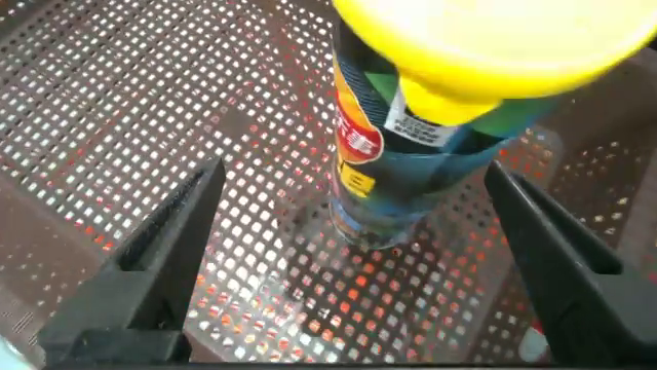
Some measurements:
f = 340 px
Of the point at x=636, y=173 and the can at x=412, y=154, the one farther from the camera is the point at x=636, y=173.
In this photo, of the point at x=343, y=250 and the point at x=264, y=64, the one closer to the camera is the point at x=343, y=250.
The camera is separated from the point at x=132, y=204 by 26.7 centimetres.
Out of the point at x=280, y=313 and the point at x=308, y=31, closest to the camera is the point at x=280, y=313.
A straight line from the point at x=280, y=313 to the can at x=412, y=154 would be 18.0 centimetres long.
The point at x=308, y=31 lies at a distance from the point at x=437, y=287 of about 24.2 centimetres.
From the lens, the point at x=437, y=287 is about 24.9 centimetres away.
